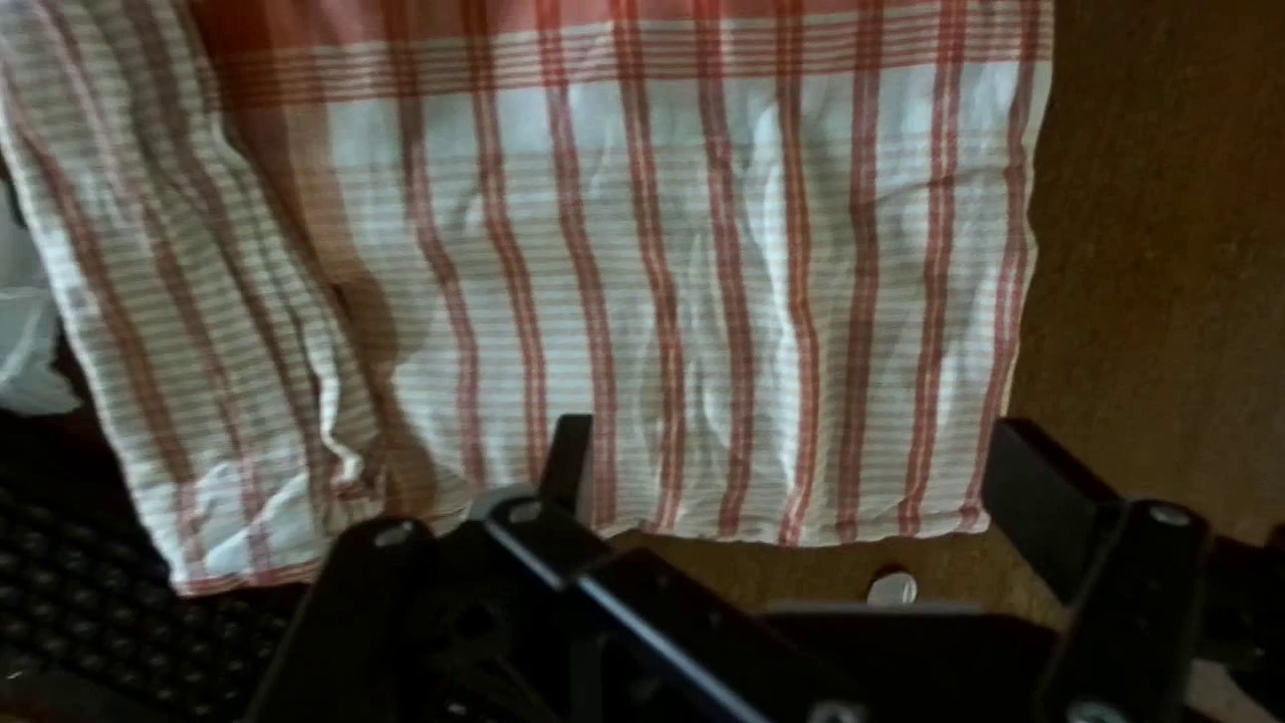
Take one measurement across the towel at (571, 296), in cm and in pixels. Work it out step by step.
Physical size ~ 36.7 cm
Edge pixels: (56, 296), (1025, 296)
Size in the image = 1025 - 56 = 969 px
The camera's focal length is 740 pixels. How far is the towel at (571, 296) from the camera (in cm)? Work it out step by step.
Distance = focal length * physical size / size in the image = 740 * 36.7 / 969 = 28.0 cm
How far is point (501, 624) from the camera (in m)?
0.114
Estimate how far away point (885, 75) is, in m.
0.265
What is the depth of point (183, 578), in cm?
31.0
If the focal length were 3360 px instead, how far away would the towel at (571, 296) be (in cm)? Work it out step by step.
Distance = focal length * physical size / size in the image = 3360 * 36.7 / 969 = 127.3 cm
